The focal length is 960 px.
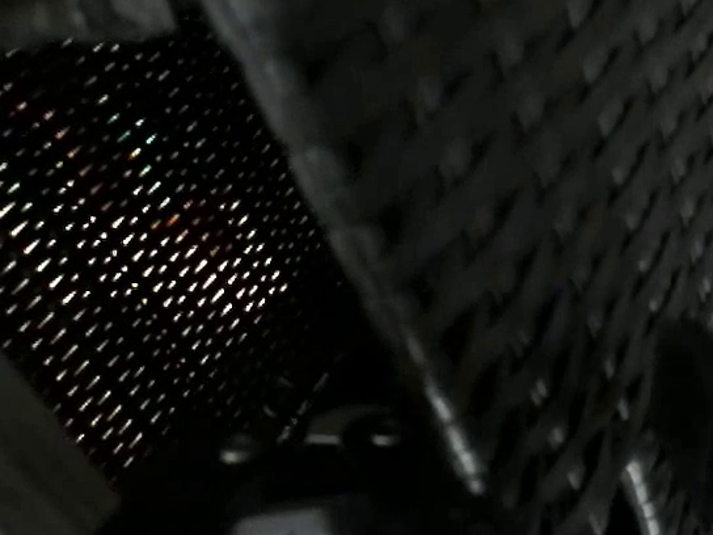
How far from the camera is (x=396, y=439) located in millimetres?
123

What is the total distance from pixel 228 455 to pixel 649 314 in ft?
0.33

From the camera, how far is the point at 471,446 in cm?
12.7

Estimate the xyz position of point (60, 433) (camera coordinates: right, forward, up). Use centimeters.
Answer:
(-4.0, 13.2, -2.3)

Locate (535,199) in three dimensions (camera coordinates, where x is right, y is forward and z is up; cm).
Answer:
(2.7, 14.4, 1.0)

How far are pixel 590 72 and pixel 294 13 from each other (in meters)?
0.07

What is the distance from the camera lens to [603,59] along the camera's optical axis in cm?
16.3

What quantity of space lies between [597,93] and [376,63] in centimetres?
6.2

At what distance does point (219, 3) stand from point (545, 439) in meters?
0.09

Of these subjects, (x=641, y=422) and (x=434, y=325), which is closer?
(x=434, y=325)

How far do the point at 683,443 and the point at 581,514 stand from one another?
29 millimetres

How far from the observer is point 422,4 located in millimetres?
119

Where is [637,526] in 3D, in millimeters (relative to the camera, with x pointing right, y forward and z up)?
(55, 186, -51)

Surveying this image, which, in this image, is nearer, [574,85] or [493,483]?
[493,483]

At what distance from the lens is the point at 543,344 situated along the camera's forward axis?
0.15m

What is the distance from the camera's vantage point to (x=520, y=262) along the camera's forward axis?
14.0 cm

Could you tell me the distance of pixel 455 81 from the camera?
125 mm

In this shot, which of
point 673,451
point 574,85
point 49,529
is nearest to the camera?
point 49,529

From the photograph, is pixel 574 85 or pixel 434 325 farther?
pixel 574 85

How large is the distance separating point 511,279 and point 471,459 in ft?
0.09

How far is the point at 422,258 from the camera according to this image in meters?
0.12

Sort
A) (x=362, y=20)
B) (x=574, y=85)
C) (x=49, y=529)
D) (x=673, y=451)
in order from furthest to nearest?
(x=673, y=451) → (x=574, y=85) → (x=49, y=529) → (x=362, y=20)

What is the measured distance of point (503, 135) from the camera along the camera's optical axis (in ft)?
0.45
